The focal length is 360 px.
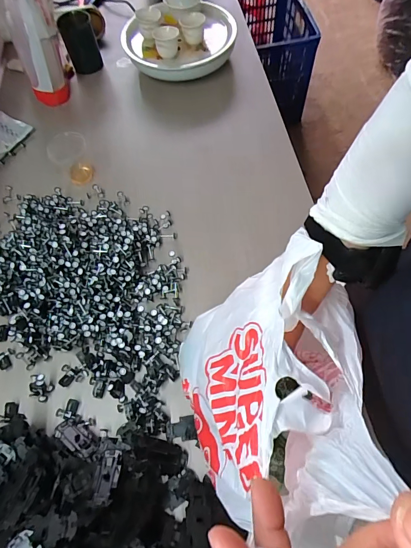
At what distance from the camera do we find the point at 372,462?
0.221 metres

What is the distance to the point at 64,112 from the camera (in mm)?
782

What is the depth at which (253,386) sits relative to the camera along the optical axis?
28.9 centimetres

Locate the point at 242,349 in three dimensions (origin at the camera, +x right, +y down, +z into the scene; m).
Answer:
(0.034, 0.069, 0.326)

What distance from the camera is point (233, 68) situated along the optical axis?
78.7 centimetres

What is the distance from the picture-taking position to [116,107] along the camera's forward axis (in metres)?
0.790

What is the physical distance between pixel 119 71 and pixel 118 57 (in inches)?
1.96

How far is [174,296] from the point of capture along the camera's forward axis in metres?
0.555

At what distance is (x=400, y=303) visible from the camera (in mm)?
314

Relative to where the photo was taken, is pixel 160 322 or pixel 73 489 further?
pixel 160 322

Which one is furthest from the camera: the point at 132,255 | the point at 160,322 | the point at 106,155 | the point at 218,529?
the point at 106,155

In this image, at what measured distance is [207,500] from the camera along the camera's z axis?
1.370 feet

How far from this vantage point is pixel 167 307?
21.46 inches

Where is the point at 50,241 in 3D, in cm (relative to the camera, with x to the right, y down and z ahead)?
(-23.3, -4.8, 53.7)

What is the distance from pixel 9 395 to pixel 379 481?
484 millimetres

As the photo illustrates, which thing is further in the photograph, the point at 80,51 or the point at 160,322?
the point at 80,51

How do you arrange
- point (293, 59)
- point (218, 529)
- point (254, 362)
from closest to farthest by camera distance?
point (218, 529) → point (254, 362) → point (293, 59)

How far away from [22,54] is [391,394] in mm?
861

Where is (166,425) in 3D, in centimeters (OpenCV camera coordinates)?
(-5.2, 20.1, 47.3)

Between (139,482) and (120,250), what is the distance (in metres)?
0.315

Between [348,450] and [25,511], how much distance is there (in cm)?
36.1

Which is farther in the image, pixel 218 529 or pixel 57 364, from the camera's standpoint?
pixel 57 364

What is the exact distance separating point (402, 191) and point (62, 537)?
1.514 feet
